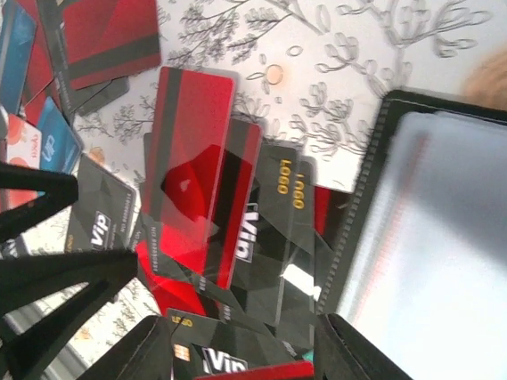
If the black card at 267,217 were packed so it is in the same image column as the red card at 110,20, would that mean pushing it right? no
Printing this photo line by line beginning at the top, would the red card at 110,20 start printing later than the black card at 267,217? no
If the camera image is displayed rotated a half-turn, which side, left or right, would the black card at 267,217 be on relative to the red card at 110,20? left
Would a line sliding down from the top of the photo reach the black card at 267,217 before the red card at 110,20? no
